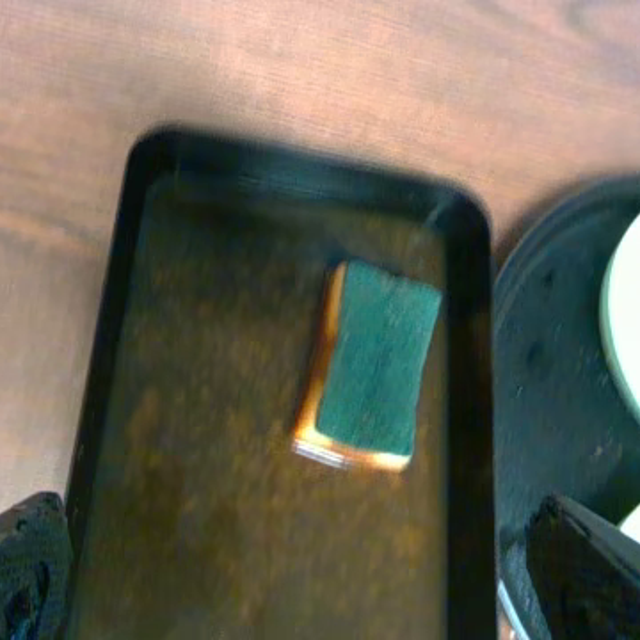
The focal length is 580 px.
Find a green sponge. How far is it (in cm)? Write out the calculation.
Position in the image: (356, 427)
Endpoints: (349, 463), (390, 274)
Size in the image = √((390 - 349)² + (463 - 274)²) = 193 px
Actual size ≈ 9.5 cm
Depth = focal length · actual size / size in the image = 580 · 9.5 / 193 = 28.5 cm
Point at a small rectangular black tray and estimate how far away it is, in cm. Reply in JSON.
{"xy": [246, 543], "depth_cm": 26.5}
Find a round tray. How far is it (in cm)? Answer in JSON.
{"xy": [573, 447], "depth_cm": 32.2}
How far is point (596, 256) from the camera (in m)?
0.363
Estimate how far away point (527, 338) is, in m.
0.334
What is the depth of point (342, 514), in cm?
28.0
